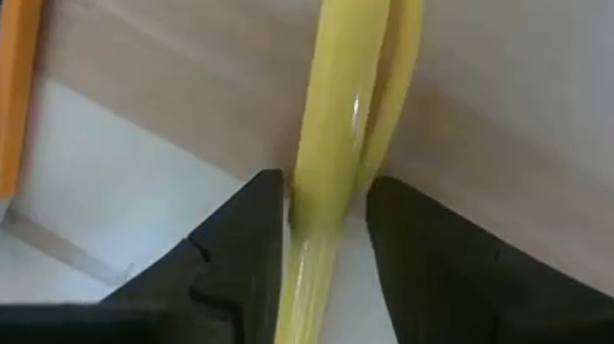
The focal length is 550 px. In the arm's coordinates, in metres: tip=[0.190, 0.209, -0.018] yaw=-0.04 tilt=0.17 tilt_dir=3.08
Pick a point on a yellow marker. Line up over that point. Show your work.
Yellow marker: pixel (350, 119)
Spot straight below the gripper: (332, 191)
Gap right in the image ~ 0.002 m
Gap up in the image ~ 0.019 m
Image right, in the arm's axes = (cos(yaw), sin(yaw)) = (cos(-0.04), sin(-0.04)) = (0.999, -0.040)
Image up, in the arm's axes = (-sin(yaw), cos(yaw)) = (0.040, 0.999)
Move = gap right * image right + gap up * image up = 0.002 * (0.999, -0.040) + 0.019 * (0.040, 0.999) = (0.003, 0.019) m
Goal = tip + move = (0.190, 0.209) + (0.003, 0.019) = (0.193, 0.228) m
Length of the move = sqrt(0.003**2 + 0.019**2) = 0.019 m
Lined up before the move (within 0.02 m)? 0.019 < 0.02, so yes
